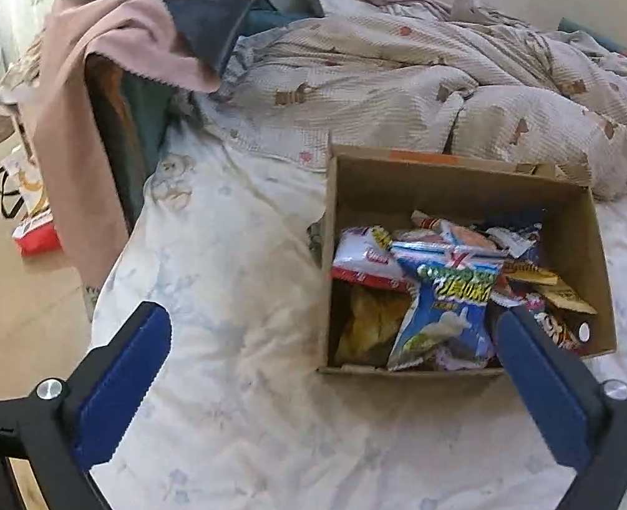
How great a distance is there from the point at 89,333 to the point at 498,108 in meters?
1.026

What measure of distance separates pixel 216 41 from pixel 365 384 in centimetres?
55.3

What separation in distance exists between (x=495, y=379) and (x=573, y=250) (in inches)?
6.49

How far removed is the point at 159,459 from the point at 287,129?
22.11 inches

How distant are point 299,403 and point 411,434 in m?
0.103

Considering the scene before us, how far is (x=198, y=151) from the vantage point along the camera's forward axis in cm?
59.9

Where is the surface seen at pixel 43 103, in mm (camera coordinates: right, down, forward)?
(-451, -225, 481)

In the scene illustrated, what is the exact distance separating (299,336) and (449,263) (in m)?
0.167

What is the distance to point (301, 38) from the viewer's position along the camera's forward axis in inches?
27.77

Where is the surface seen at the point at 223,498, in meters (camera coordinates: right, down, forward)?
(-0.073, 0.200, 0.261)

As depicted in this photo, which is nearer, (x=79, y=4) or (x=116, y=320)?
(x=116, y=320)

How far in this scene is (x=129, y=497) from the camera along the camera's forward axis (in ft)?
0.808

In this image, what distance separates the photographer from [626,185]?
536 millimetres

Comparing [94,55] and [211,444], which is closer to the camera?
[211,444]

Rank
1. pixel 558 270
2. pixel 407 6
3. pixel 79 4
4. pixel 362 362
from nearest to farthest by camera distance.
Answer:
1. pixel 362 362
2. pixel 558 270
3. pixel 79 4
4. pixel 407 6

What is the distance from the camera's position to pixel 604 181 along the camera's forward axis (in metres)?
0.520

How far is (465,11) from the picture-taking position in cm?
111.7

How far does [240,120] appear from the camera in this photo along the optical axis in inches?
26.64

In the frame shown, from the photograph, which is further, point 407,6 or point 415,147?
point 407,6

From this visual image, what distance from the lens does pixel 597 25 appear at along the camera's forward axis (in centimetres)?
109.5

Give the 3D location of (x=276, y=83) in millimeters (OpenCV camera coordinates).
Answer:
(-75, -325, 683)

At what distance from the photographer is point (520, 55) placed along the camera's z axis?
642mm

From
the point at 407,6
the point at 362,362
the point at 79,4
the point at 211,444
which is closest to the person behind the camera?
the point at 211,444
